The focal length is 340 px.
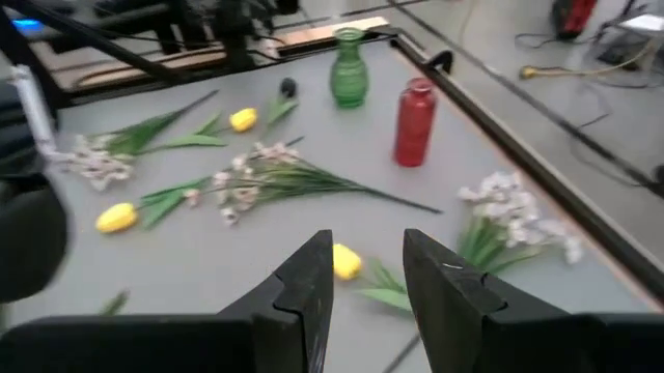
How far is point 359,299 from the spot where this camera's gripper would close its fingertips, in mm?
307

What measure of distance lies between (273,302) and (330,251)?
3.5cm

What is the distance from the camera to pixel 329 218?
0.475 meters

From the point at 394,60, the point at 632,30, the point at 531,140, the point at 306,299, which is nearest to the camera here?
the point at 306,299

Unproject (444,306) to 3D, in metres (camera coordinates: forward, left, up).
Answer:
(0.077, -0.025, -0.027)

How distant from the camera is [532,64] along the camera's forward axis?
2.445 m

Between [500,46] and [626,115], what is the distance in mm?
1054

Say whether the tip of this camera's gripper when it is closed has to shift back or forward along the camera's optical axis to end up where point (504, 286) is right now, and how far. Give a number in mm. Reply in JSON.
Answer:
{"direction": "back", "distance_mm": 41}

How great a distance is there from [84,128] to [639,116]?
2.680m

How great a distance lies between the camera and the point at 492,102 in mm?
2137

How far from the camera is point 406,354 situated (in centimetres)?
35.2

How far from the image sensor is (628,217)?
1.498m

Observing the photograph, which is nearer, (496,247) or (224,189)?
(496,247)

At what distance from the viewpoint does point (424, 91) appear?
0.451 metres

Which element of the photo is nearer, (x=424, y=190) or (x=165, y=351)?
(x=165, y=351)

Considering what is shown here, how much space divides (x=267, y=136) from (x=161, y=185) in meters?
0.191

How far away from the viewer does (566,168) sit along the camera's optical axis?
1722 millimetres

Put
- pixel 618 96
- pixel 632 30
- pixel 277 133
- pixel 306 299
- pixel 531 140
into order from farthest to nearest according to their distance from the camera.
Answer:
pixel 632 30
pixel 618 96
pixel 531 140
pixel 277 133
pixel 306 299

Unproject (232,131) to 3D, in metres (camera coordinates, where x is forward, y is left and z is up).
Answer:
(0.615, 0.190, 0.104)

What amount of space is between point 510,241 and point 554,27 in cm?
319.1

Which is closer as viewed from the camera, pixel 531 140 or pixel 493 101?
pixel 531 140

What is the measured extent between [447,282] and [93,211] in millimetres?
576

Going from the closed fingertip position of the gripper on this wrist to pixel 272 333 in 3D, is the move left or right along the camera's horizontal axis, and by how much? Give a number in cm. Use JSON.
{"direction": "left", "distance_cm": 1.9}

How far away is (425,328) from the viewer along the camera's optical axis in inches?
3.47

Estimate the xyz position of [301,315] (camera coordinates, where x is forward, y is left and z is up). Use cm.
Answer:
(6.1, 0.6, -2.3)

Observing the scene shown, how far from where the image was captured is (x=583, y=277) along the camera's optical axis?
402 mm

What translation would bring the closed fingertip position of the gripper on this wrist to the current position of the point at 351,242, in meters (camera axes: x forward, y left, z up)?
(0.337, -0.009, -0.055)
